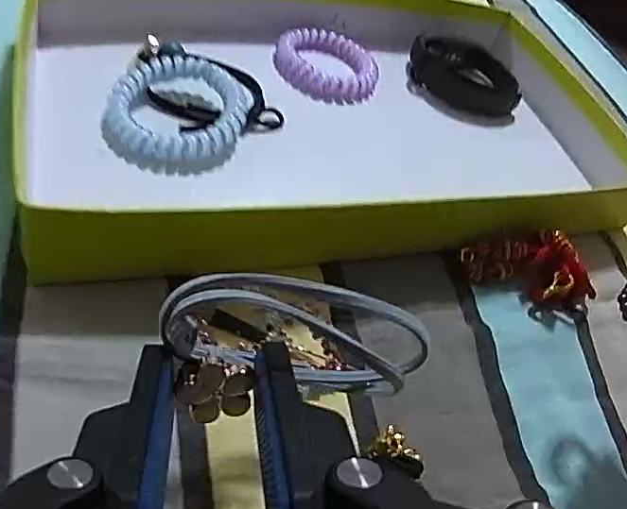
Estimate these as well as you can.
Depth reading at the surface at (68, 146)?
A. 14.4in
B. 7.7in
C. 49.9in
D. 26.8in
B
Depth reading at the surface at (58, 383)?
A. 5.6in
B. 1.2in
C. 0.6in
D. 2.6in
A
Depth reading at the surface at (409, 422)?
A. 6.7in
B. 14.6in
A
